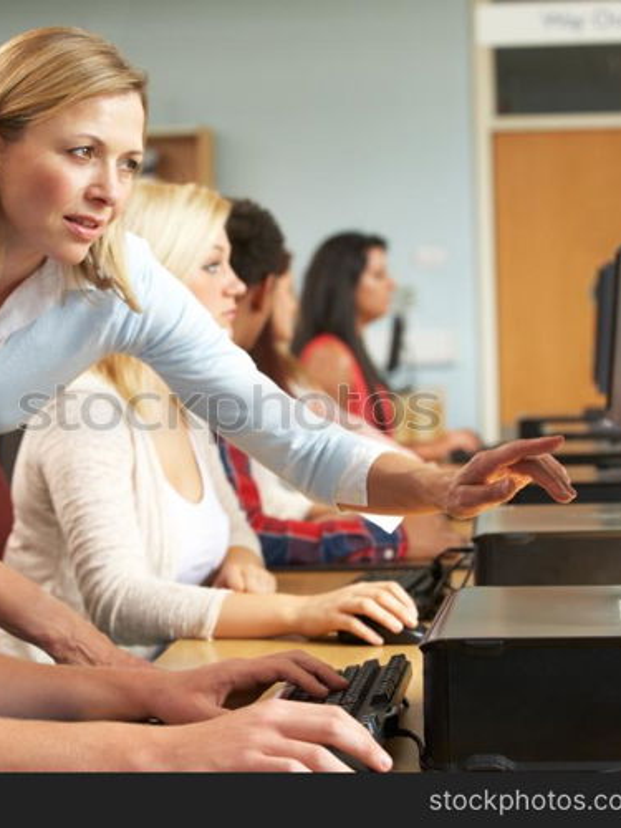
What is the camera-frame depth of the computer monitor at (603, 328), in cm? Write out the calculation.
Opposite edges: (604, 264), (603, 395)
True size parallel to the image plane ≈ 33.1 cm
Size in the image = √((604 − 603)² + (395 − 264)²) = 131 px
Focal length ≈ 1520 px
Depth = focal length × true size / size in the image = 1520 × 33.1 / 131 = 384.1 cm
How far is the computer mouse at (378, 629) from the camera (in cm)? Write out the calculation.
Opposite edges: (338, 633), (426, 633)
True size parallel to the image plane ≈ 10.1 cm
Size in the image = 426 − 338 = 88 px
Depth = focal length × true size / size in the image = 1520 × 10.1 / 88 = 174.5 cm
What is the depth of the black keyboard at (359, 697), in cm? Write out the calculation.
Opposite edges: (281, 696), (406, 696)
True size parallel to the image plane ≈ 10.9 cm
Size in the image = 406 − 281 = 125 px
Depth = focal length × true size / size in the image = 1520 × 10.9 / 125 = 132.5 cm
